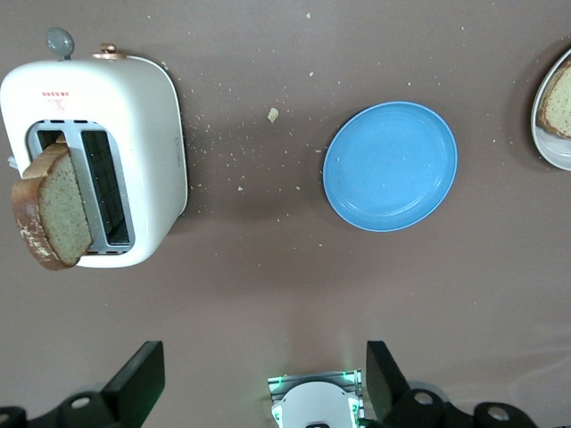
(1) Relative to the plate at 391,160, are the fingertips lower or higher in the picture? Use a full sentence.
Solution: The fingertips are lower in the picture.
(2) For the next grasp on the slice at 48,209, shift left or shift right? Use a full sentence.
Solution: In the photo, the slice at 48,209 is found to the left of the gripper.
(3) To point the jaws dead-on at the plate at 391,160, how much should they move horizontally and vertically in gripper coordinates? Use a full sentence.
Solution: In the tool frame, pointing the fingers straight at the plate at 391,160 calls for a shift of 16.3 cm right and 11.6 cm up.
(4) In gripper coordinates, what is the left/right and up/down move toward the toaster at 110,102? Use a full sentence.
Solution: To line the gripper up with the toaster at 110,102 in its own frame, it should move 15.8 cm left and 15.7 cm up.
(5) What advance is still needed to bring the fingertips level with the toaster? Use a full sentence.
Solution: The remaining forward travel before the fingers are even with the toaster is 17.3 cm.
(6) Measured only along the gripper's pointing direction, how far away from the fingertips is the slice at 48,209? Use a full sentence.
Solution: Depth-wise, along the approach, the slice at 48,209 lies in front of the fingers by 14.6 cm.
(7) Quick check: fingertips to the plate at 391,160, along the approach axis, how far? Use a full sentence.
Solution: The along-axis distance from the fingertips to the plate at 391,160 works out to 36.5 cm.
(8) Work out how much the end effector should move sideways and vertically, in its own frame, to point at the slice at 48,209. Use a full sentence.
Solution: The alignment correction needed for the slice at 48,209 in the gripper's frame is 20.3 cm left and 5.7 cm up.
